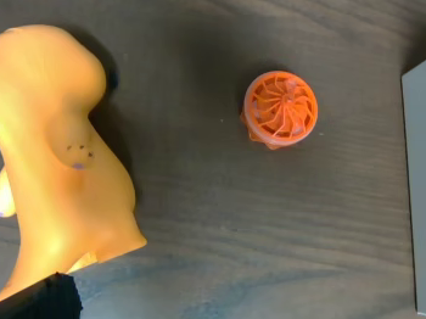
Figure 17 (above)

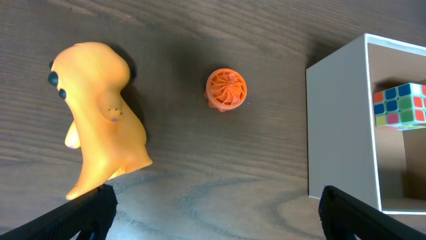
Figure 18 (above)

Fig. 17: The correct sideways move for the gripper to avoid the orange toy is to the left.
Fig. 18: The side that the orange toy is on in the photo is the left.
